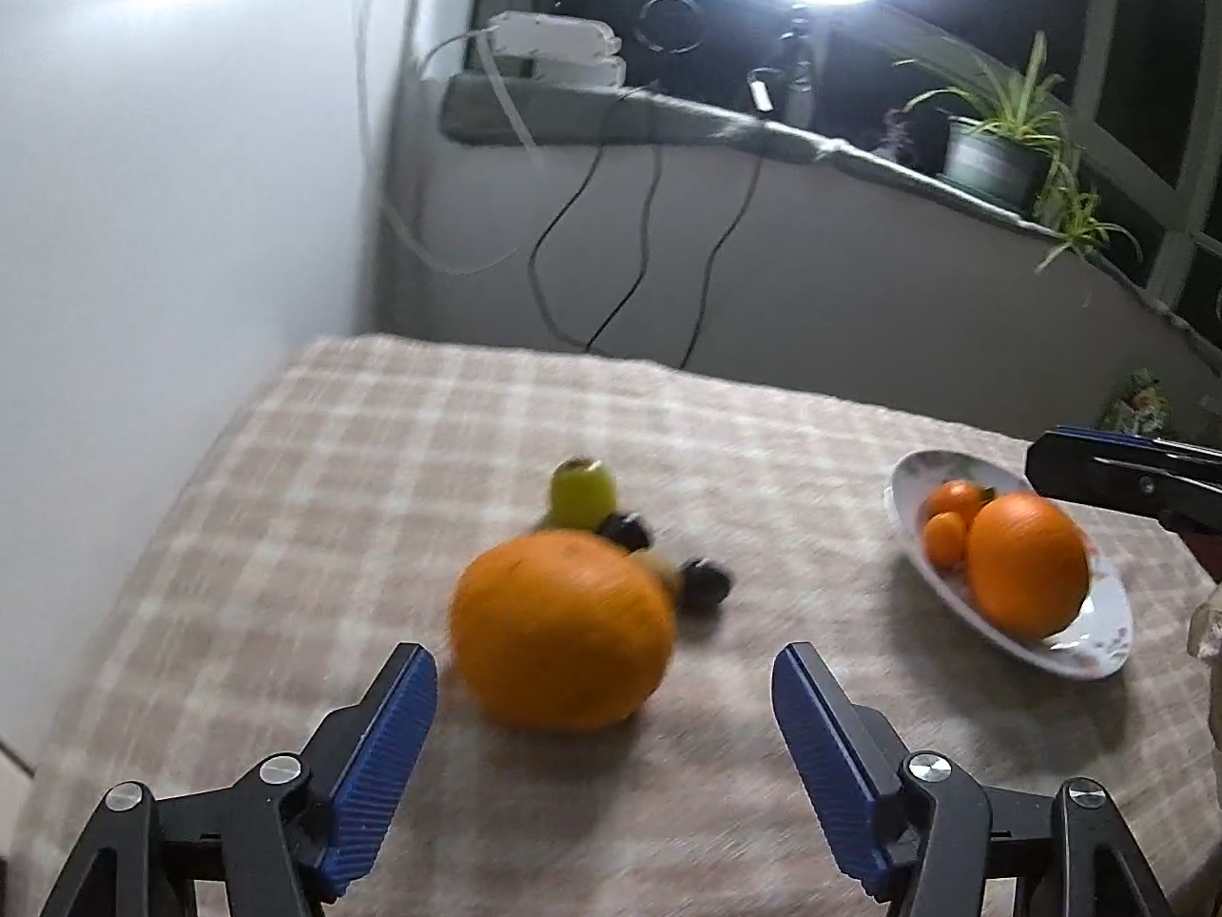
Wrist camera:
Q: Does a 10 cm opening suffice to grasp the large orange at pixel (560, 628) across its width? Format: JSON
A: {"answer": true}
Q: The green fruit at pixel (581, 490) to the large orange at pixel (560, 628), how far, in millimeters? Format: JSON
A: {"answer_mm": 108}
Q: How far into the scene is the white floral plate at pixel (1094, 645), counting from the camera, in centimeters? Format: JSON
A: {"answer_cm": 22.7}
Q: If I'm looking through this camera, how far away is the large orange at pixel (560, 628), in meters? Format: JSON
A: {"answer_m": 0.159}
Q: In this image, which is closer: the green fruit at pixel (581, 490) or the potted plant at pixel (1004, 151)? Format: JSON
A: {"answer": "green fruit"}
